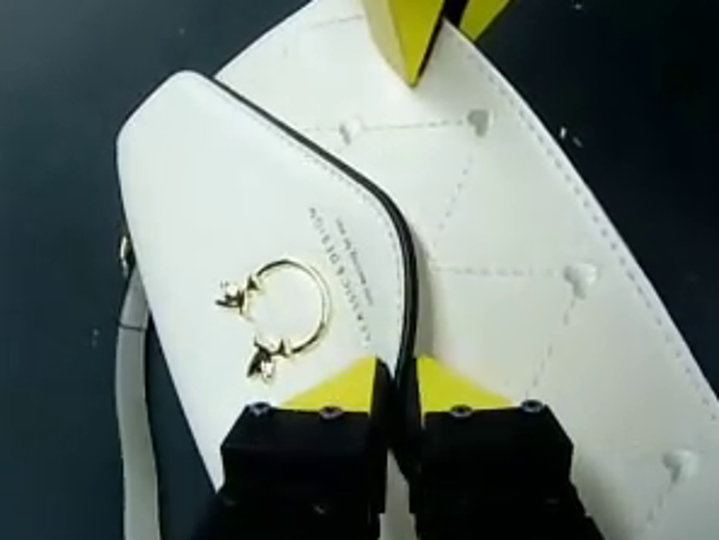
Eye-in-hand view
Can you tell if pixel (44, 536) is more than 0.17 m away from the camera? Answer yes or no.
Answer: Yes.
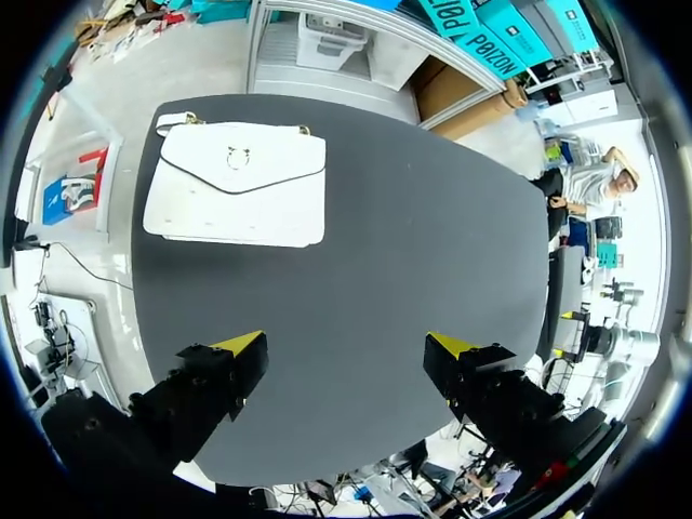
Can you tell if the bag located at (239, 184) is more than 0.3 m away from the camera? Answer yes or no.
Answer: No.
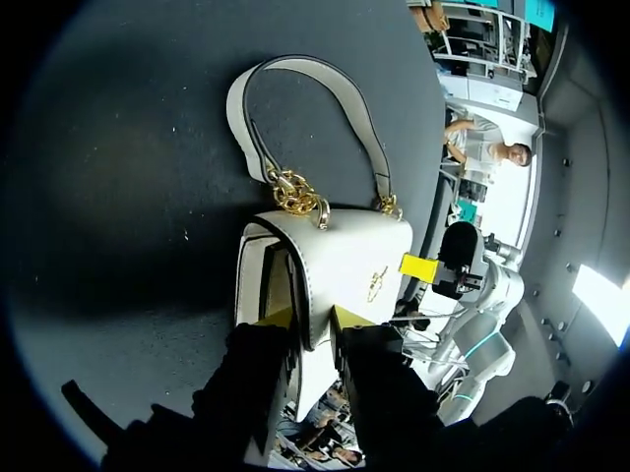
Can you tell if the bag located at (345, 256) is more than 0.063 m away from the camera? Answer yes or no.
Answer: Yes.
